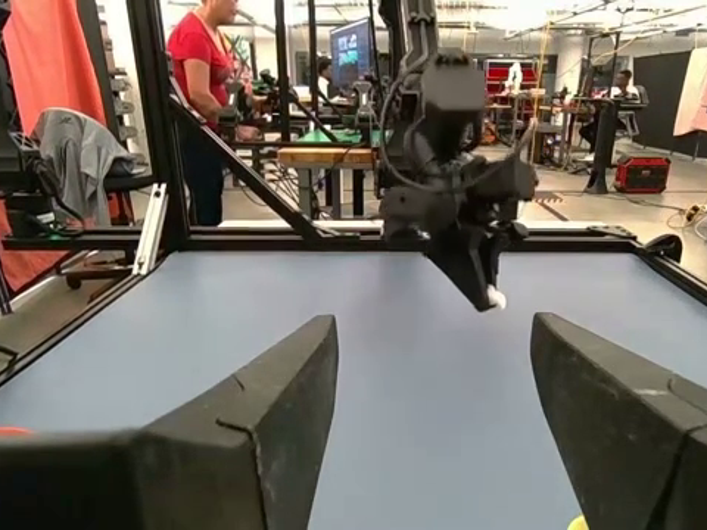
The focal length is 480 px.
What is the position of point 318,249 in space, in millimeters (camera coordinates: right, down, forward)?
(-53, -25, 765)

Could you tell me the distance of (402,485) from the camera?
1.017 ft

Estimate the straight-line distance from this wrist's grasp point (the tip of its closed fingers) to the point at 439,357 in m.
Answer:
0.360

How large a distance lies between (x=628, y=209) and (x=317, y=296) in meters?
3.859

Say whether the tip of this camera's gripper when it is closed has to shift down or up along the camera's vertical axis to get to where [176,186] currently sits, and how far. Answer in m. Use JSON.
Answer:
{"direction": "up", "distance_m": 0.139}

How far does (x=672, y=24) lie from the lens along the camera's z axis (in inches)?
147.02

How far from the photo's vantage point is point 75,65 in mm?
2621

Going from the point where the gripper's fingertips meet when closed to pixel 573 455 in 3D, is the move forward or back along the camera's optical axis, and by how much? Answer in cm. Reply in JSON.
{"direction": "back", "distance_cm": 2.3}

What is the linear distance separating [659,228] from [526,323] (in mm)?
3377

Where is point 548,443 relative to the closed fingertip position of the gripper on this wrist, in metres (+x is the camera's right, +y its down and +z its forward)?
(0.123, 0.112, 0.231)

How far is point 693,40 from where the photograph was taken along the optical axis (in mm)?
3774

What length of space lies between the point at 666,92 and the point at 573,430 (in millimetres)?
5029

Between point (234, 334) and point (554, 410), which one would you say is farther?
point (234, 334)

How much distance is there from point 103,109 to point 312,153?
1618mm

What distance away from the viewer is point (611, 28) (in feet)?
12.711

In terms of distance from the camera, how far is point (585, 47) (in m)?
4.076

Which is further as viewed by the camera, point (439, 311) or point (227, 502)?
point (439, 311)

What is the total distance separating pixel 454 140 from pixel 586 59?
4456 mm

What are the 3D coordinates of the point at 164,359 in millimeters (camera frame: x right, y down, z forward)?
(-179, 91, 471)

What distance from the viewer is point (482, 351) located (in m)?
0.460

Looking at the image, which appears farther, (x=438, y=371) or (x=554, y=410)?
(x=438, y=371)

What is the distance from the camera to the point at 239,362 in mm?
459

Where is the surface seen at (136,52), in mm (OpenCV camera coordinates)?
(-308, -303, 701)

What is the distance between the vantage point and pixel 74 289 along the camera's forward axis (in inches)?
108.14

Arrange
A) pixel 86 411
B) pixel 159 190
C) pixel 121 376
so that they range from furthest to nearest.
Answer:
pixel 159 190 → pixel 121 376 → pixel 86 411

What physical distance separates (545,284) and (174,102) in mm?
593

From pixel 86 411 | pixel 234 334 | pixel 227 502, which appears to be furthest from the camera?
pixel 234 334
